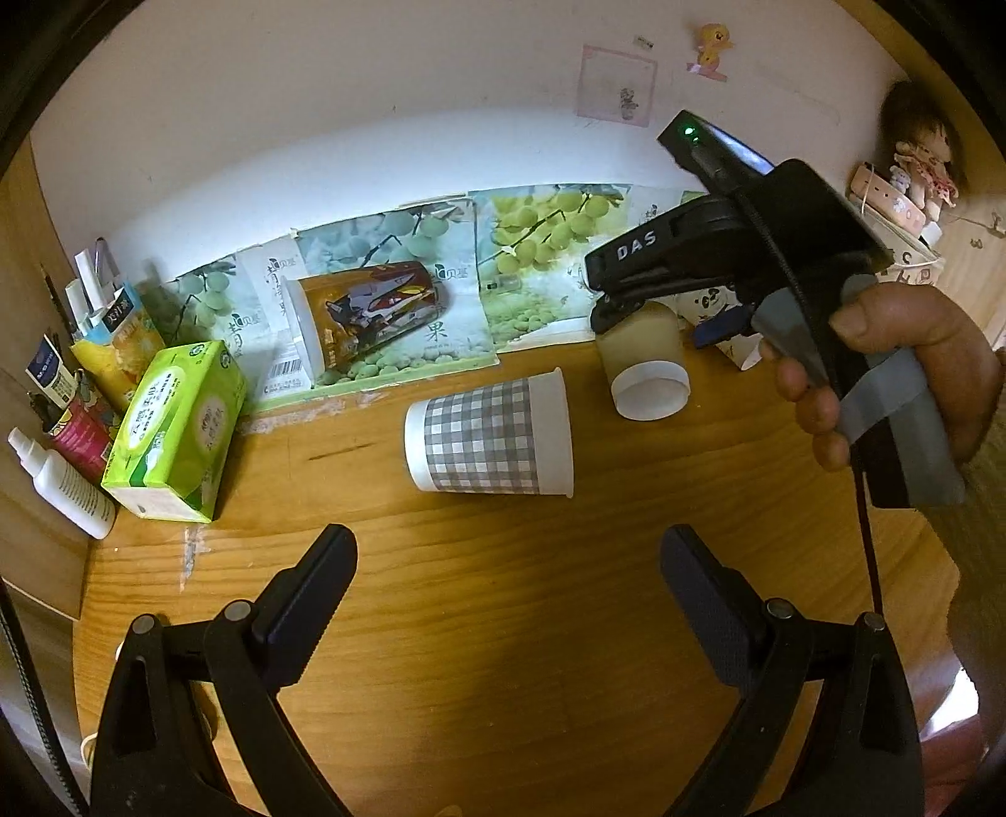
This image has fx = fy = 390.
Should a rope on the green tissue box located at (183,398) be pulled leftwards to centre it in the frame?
No.
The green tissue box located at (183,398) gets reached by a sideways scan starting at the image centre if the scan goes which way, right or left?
Left.
